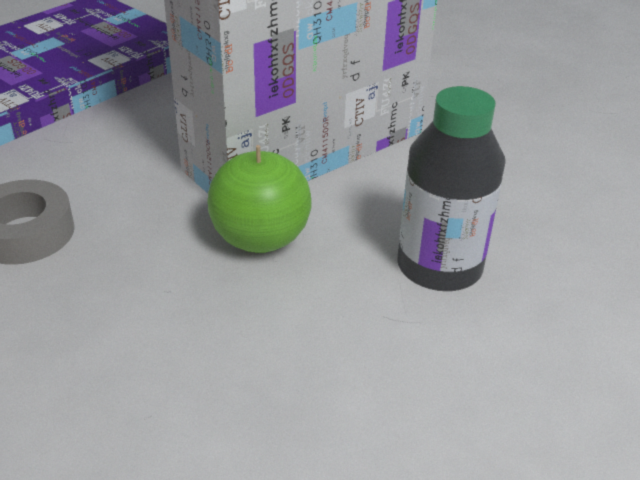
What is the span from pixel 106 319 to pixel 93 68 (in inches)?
9.86

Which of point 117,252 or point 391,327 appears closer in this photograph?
point 391,327

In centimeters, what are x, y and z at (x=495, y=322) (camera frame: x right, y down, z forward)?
(9.5, 4.5, 43.5)

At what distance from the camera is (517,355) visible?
0.42 meters

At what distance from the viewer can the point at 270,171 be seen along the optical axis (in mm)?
446

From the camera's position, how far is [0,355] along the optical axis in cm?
40.8

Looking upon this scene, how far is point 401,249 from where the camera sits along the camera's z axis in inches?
18.07

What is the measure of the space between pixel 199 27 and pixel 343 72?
0.10 m

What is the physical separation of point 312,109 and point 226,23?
0.306 feet

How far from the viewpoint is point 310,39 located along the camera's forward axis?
0.47 m

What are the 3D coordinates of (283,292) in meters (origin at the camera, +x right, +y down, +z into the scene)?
(-0.020, 0.029, 0.449)

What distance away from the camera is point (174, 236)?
485 mm

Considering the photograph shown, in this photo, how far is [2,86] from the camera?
578 mm

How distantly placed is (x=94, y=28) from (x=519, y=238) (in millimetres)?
389

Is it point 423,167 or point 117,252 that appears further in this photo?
point 117,252

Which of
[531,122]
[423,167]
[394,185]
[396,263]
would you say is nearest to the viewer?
[423,167]

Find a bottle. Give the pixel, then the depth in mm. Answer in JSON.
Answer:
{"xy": [451, 193], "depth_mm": 411}

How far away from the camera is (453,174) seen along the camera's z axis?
40.6cm
